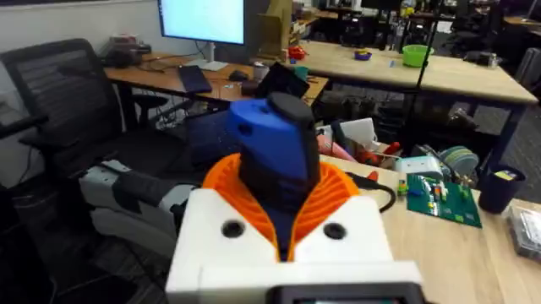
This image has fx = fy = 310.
- If you measured the dark cup at x=499, y=188 with a tape, what would you get along its longest side in centimeters? Use a full sentence.
- Tip to tip, the dark cup at x=499, y=188 measures about 11.9 cm.
- From the camera, how far is the dark cup at x=499, y=188 in centimeters? Use a full sentence.
- The distance between the camera and the dark cup at x=499, y=188 comes out to 71.3 cm.
